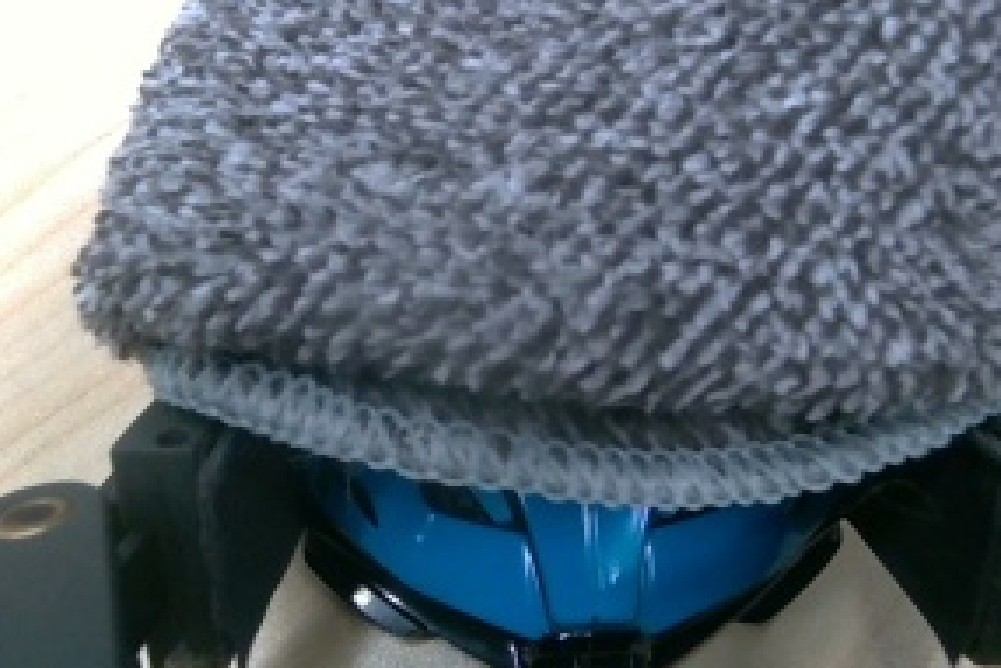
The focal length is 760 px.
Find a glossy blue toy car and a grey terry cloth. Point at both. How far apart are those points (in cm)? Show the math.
Glossy blue toy car: pixel (575, 589), depth ~ 7.3 cm
Grey terry cloth: pixel (614, 211), depth ~ 6.1 cm
Offset in the image plane ~ 3.5 cm
Depth offset = 7.3 - 6.1 = 1.2 cm
Total distance = sqrt(offset in the image plane**2 + depth offset**2) = sqrt(3.5**2 + 1.2**2) = 3.7 cm
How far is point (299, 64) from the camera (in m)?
0.068
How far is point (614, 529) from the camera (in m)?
0.074
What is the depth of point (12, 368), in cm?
11.2
